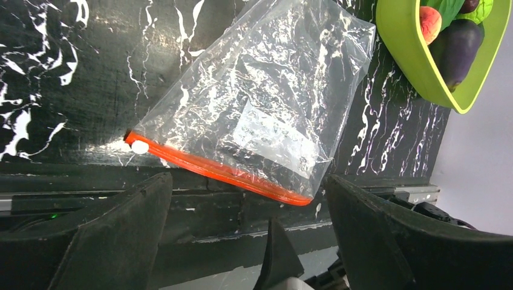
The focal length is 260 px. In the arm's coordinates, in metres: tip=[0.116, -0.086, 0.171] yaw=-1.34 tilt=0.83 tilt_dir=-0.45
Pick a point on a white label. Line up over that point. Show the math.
White label: pixel (264, 135)
Spot straight below the gripper: (162, 130)
Error right in the picture ~ 0.135 m
Error up in the picture ~ -0.021 m
Picture right, in the arm's axes = (cos(yaw), sin(yaw)) = (cos(-1.34), sin(-1.34)) = (0.229, -0.973)
Picture up, in the arm's axes = (-sin(yaw), cos(yaw)) = (0.973, 0.229)
Move = error right * picture right + error up * picture up = 0.135 * (0.229, -0.973) + (-0.021) * (0.973, 0.229) = (0.010, -0.136) m
Goal = tip + move = (0.116, -0.086) + (0.010, -0.136) = (0.126, -0.222) m
Distance to move = sqrt(0.010**2 + (-0.136)**2) = 0.136 m
Lined up before the move (within 0.02 m)? 0.136 >= 0.02, so no
